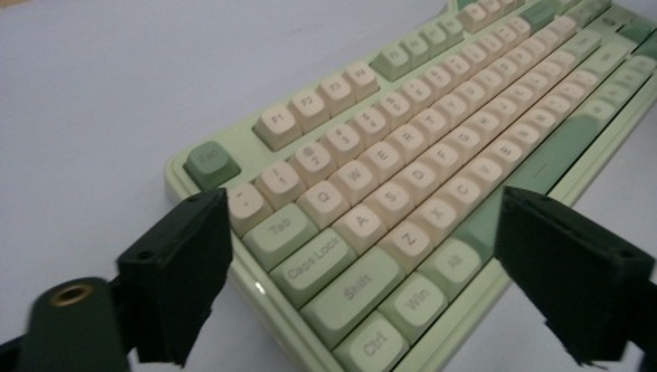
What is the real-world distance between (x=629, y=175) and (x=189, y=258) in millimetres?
250

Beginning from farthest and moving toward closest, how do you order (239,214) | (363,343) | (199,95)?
(199,95), (239,214), (363,343)

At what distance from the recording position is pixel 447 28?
0.219 meters

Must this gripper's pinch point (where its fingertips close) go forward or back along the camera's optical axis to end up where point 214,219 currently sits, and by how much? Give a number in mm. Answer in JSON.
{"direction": "back", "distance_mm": 28}

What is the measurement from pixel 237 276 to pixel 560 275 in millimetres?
107

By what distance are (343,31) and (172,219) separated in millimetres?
249

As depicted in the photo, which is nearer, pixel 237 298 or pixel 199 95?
pixel 237 298

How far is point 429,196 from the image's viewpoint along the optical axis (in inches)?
6.18

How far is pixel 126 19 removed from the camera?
275mm

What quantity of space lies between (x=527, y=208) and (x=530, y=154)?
11.6 cm

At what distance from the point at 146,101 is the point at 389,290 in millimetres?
196

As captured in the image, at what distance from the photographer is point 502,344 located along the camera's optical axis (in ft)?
0.470

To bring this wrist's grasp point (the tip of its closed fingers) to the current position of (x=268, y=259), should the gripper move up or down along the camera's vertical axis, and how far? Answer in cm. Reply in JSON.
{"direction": "down", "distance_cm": 2.2}

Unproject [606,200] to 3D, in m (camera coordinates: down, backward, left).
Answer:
(0.009, -0.190, -0.160)

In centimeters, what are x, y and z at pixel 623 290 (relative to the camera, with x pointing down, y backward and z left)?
(1.9, -6.1, -5.4)

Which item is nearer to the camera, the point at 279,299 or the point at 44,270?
the point at 279,299

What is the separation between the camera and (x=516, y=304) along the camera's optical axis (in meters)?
0.154

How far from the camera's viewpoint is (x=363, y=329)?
12.0cm

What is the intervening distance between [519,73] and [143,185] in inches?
9.30

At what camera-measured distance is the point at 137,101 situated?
0.725 ft

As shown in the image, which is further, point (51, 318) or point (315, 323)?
point (315, 323)

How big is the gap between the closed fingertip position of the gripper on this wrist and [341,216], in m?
0.037

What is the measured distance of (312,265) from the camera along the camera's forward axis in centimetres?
13.0

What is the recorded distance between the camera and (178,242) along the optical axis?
0.227 ft

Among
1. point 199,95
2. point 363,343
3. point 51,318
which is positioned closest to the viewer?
point 51,318

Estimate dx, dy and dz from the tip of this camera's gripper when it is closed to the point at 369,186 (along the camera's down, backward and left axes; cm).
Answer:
(-0.6, -4.2, -0.9)

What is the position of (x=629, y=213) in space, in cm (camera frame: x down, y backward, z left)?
(1.5, -18.6, -16.9)
